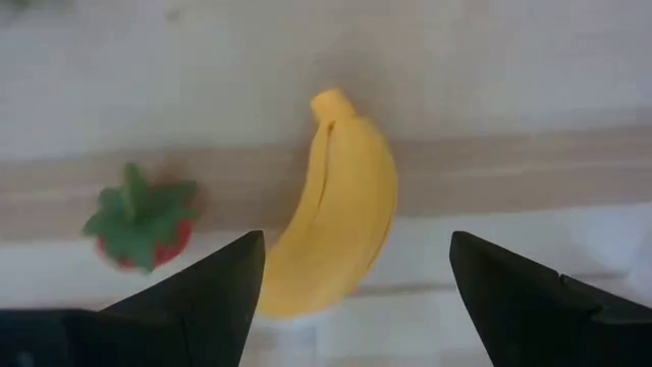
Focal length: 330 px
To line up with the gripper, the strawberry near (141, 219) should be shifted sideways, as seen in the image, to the right.
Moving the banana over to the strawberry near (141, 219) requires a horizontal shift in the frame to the left.
